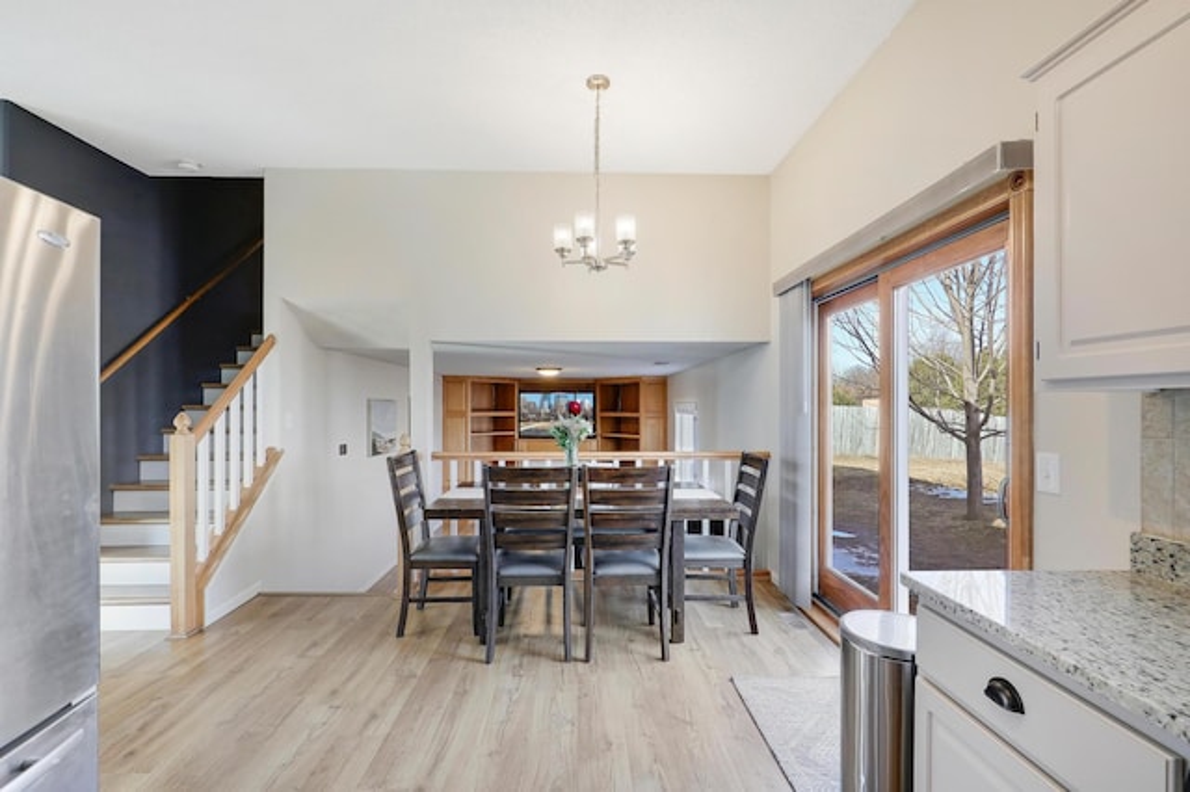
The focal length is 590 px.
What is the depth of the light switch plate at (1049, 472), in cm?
183.2
